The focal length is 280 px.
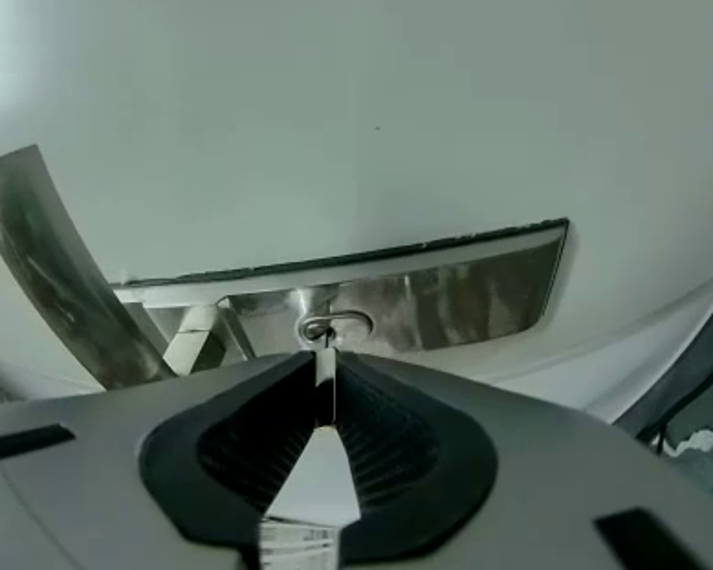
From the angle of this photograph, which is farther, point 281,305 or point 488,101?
point 281,305

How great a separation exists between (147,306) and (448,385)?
0.154 meters

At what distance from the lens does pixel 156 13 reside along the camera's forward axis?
0.057 m

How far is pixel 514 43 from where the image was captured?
0.074 meters

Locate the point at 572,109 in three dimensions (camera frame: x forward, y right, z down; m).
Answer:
(0.089, 0.097, -0.070)

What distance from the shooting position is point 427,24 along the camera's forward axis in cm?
7.0

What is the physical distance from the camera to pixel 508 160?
4.08 inches

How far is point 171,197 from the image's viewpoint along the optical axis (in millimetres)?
106

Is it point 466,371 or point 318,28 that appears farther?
point 466,371

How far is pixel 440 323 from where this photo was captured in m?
0.152

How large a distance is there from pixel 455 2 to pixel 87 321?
0.195 m

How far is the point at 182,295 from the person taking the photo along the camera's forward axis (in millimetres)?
134

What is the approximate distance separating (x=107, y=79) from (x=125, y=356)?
0.126 m

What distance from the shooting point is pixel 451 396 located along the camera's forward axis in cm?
8.1

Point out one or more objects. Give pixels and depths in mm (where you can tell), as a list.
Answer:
- lever handle [46,257]
- keyhole [319,330]: 150 mm
- steel lock plate [378,299]: 137 mm
- white door [340,26]: 70 mm
- thin metal key [325,371]: 110 mm

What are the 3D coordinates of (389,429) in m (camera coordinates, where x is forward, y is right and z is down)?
(0.085, 0.010, 0.045)

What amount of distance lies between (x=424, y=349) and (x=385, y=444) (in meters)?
0.084
